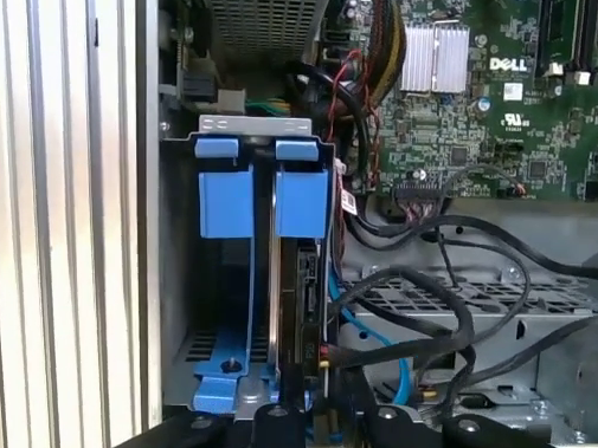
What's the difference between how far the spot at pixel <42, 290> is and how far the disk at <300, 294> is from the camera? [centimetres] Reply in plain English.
13.0 centimeters farther.
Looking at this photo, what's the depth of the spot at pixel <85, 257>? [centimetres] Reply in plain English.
Somewhere near 32.9 centimeters.
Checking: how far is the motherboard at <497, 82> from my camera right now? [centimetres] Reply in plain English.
33.0 centimeters or so.
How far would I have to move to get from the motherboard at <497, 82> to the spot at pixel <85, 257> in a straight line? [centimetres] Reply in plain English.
Estimated: 31.4 centimeters.
